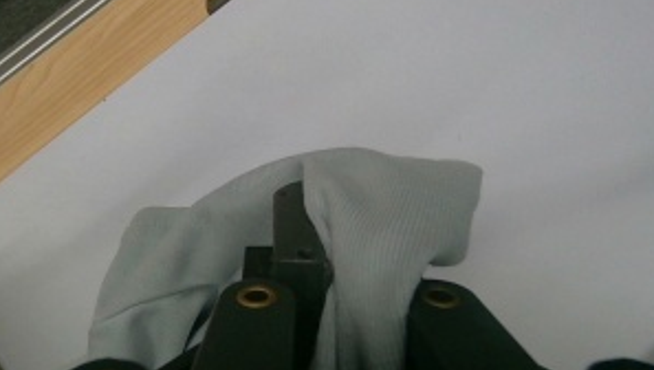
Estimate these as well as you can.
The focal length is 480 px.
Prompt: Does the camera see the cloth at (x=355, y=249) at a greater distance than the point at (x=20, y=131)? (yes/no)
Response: no

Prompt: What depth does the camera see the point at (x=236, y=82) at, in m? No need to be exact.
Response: 0.39 meters

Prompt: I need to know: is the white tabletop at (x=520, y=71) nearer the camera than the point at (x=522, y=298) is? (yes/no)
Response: no

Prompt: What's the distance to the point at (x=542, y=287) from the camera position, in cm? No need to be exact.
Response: 34 centimeters

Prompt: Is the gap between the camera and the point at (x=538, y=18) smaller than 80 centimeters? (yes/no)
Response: yes

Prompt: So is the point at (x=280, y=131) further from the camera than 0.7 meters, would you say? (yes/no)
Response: no

